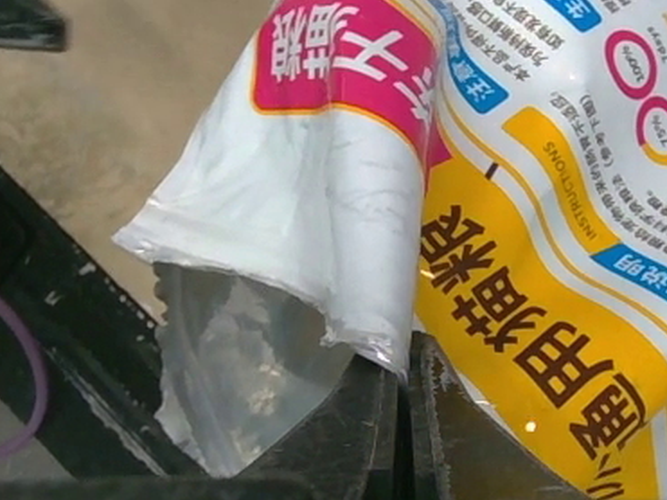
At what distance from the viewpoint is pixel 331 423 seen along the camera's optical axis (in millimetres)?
97

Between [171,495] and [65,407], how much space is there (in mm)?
491

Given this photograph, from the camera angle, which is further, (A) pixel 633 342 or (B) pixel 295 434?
(A) pixel 633 342

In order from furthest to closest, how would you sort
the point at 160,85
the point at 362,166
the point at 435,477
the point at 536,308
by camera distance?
the point at 160,85 > the point at 536,308 > the point at 362,166 > the point at 435,477

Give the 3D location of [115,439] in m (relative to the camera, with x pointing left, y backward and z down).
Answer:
(0.129, -0.482, 0.114)

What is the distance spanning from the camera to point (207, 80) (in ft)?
1.476

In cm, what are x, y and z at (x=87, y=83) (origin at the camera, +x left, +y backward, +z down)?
(14.4, -47.6, -9.8)

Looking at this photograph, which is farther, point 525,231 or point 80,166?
point 80,166

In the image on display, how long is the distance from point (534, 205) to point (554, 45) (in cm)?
3.9

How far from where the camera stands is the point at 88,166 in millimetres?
481

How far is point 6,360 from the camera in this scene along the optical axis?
50.3 cm

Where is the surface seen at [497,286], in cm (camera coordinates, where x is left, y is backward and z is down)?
(-3.4, -16.0, 0.8)

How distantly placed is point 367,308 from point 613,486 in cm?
8.4

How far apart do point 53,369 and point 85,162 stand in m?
0.128

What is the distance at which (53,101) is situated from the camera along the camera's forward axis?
1.591 feet

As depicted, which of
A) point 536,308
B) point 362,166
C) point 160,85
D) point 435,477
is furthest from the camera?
point 160,85

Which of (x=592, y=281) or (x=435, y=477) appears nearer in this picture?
(x=435, y=477)

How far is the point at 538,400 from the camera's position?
0.504 feet

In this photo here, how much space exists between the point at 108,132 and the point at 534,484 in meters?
0.434

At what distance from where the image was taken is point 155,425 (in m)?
0.476

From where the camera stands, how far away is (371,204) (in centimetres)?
13.4

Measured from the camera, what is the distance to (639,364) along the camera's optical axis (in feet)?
0.526
